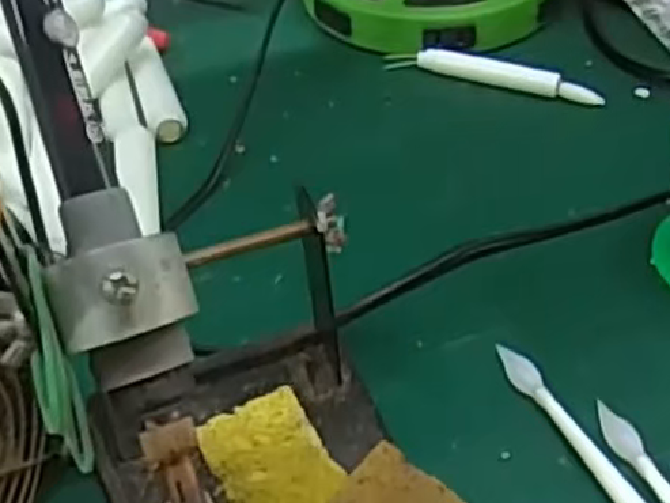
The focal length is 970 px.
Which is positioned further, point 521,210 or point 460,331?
point 521,210

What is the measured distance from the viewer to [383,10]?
523 mm

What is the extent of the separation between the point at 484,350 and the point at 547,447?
0.163ft

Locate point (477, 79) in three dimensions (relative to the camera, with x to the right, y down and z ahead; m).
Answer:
(0.076, -0.092, 0.516)

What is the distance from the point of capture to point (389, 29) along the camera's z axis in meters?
0.52

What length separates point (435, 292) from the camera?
1.367 feet

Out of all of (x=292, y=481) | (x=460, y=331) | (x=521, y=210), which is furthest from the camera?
(x=521, y=210)

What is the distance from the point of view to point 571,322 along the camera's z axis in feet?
1.30

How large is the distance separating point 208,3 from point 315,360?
0.946ft

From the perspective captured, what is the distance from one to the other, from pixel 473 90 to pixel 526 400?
0.20 metres

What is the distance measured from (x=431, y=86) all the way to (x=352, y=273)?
141 millimetres

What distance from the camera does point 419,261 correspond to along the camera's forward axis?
0.43m

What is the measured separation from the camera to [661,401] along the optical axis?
14.44 inches

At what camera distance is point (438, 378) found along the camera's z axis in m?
0.39

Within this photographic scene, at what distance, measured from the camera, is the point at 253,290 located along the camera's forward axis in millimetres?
432

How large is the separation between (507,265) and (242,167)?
14.3 cm

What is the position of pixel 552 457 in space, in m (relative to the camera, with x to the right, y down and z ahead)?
(0.081, 0.076, 0.360)

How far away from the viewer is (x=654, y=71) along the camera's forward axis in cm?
51.7

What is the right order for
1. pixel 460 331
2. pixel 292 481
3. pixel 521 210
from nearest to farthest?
pixel 292 481 → pixel 460 331 → pixel 521 210

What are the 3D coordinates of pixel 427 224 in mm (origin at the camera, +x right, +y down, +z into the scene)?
(43, -12, 449)

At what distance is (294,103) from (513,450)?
0.766ft

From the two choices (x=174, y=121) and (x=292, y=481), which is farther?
(x=174, y=121)

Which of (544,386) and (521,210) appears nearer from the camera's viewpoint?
(544,386)
